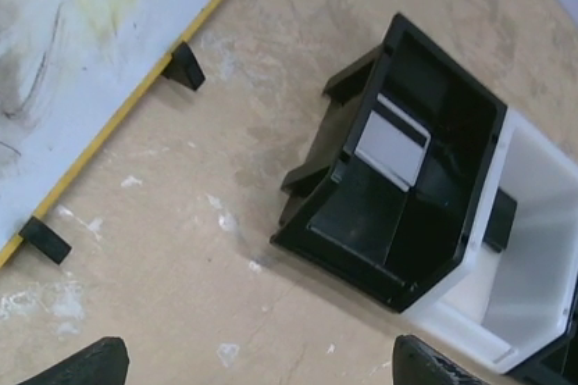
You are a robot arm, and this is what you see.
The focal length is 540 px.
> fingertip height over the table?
The drop is 22.2 cm.
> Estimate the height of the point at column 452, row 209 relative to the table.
Its height is 6.2 cm.
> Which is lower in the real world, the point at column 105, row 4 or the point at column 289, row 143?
It's the point at column 289, row 143.
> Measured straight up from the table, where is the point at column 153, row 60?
It's 3.0 cm up.
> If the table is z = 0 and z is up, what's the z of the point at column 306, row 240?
It's 4.0 cm up.
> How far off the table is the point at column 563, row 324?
Its height is 7.9 cm.
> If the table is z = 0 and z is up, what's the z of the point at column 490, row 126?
It's 7.5 cm up.
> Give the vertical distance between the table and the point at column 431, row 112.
It's 2.9 cm up.
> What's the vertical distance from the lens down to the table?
It's 35.9 cm up.
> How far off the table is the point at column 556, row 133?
It's 0.0 cm up.
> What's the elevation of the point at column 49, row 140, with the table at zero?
Its height is 4.1 cm.
